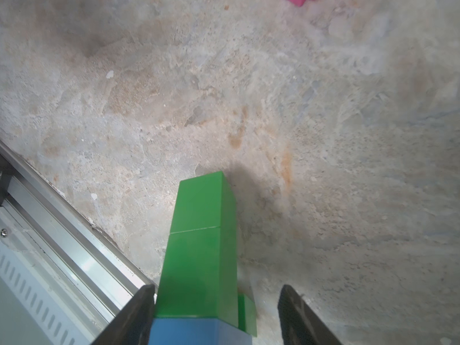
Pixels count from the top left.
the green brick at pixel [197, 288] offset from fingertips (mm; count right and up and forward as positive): -9, 7, -3
